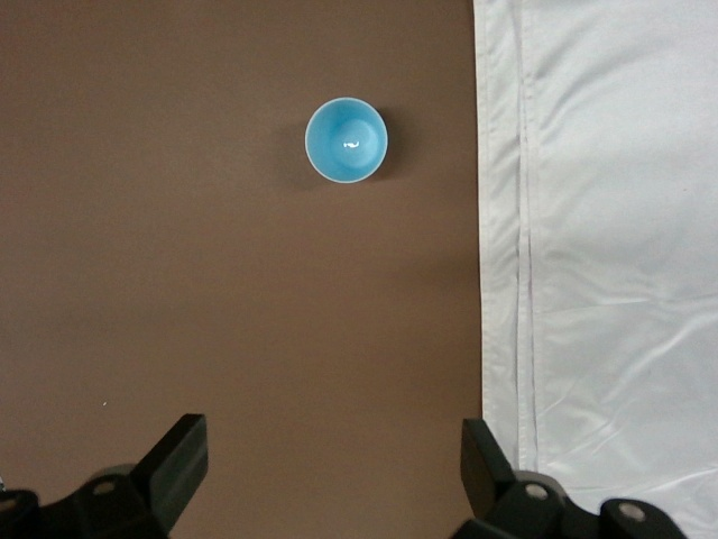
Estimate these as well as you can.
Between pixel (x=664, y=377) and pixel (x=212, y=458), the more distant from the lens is pixel (x=212, y=458).
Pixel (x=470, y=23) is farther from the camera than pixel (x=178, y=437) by 30.8 centimetres.
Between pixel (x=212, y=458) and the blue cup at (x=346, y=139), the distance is 46.7 centimetres.
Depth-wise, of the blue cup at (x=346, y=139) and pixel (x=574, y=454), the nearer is the blue cup at (x=346, y=139).
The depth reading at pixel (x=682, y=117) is 44.0 centimetres.
